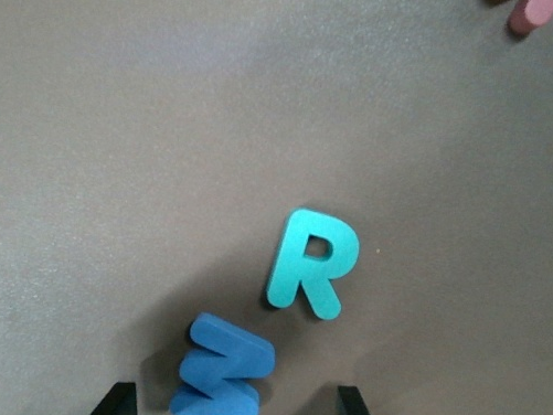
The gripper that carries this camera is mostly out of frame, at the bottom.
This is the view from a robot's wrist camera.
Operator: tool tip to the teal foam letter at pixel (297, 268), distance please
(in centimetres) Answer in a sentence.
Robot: The teal foam letter at pixel (297, 268) lies roughly 6.5 cm from the fingertips.
